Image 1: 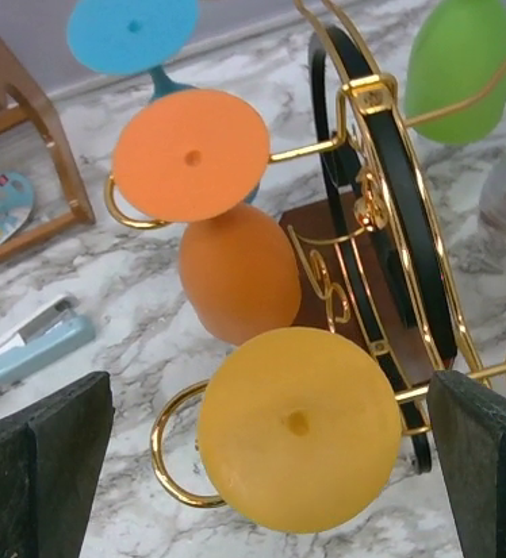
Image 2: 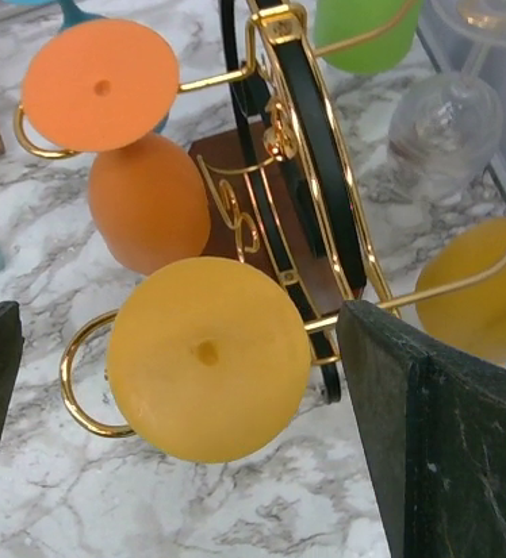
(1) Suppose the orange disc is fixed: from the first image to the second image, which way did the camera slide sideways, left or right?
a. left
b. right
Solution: b
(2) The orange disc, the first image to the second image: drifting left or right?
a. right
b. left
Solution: b
